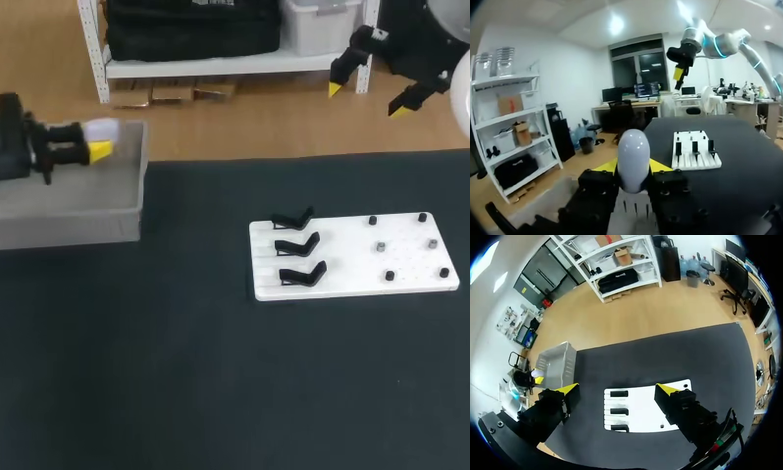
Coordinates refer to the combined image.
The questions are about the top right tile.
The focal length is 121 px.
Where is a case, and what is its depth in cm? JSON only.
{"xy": [633, 158], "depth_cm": 8.4}
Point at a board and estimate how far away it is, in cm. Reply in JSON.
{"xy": [695, 153], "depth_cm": 33.4}
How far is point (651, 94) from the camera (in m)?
2.769
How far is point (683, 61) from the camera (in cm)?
36.8
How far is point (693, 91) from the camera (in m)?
2.544
